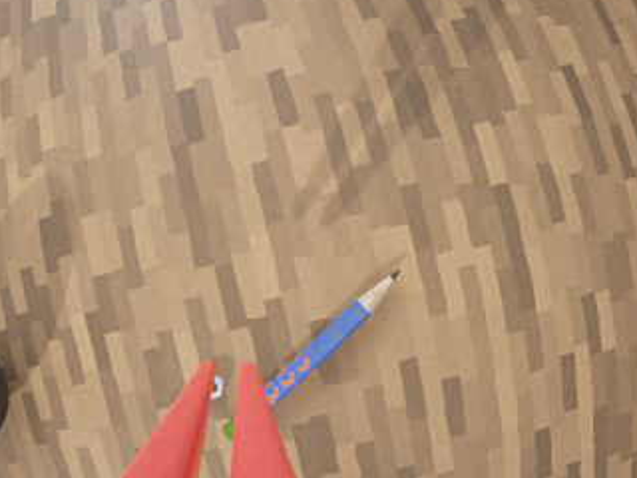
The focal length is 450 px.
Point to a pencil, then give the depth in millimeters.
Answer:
[321,347], 175 millimeters

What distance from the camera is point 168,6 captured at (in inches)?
7.74

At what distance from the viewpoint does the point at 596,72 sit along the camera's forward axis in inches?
7.56

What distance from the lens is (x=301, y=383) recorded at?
7.17 inches

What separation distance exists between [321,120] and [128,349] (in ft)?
0.43

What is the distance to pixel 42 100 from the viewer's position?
194 millimetres

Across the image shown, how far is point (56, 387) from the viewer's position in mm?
182

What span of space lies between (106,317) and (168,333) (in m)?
0.03

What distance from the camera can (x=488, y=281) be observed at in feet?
0.61

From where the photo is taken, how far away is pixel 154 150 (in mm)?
191

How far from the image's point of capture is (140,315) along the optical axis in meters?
0.18

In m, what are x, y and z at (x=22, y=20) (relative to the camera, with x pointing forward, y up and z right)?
(0.198, 0.129, -0.161)

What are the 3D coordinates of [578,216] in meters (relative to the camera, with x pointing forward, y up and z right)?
(0.187, 0.012, 0.120)
